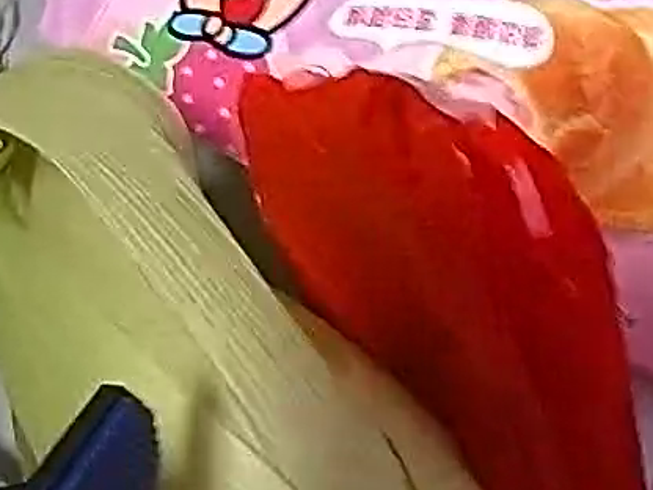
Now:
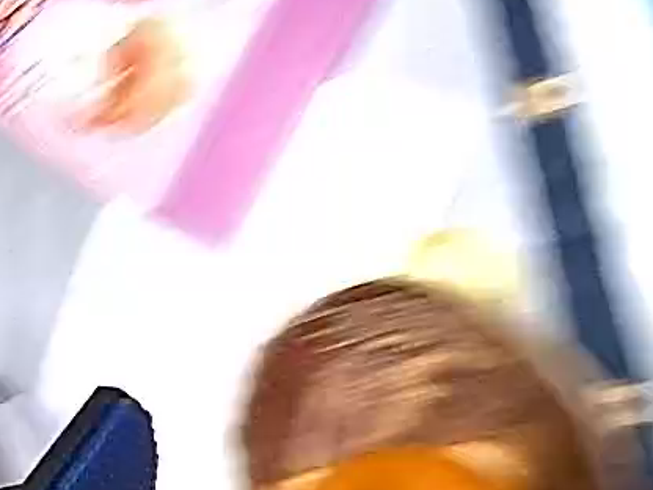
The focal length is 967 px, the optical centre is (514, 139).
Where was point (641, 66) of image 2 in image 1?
out of view
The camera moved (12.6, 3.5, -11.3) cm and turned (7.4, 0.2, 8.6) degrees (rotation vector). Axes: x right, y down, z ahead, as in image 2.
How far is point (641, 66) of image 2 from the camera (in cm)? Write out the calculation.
In image 1: out of view, so can't triangulate
Depth: about 26.5 cm
